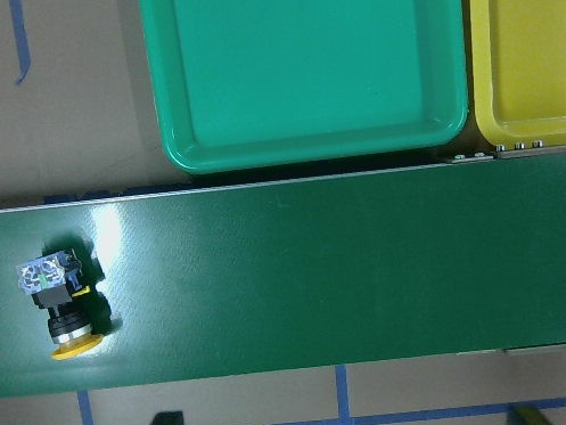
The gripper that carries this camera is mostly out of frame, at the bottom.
Q1. how far in front of the tool tip is the green tray located at <289, 58>, along the approach
[inches] Digits only.
A1. 12.1

Q2. Using the camera on my hand, how far up or down is the green tray located at <289, 58> from where I point? [inches] Digits only. Positive means up.
A2. +6.6

Q3. Is the green tray located at <289, 58> to the gripper's left or to its right?
A3. left

